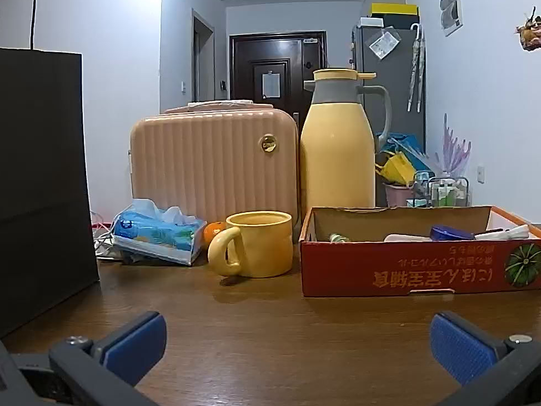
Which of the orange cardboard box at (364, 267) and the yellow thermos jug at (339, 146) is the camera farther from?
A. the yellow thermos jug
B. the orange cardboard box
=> A.
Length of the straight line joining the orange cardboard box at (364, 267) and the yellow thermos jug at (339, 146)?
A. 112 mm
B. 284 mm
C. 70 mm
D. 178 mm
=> B.
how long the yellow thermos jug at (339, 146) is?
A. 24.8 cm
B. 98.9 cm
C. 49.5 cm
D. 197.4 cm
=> A.
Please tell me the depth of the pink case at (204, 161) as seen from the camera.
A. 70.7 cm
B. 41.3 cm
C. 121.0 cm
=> A.
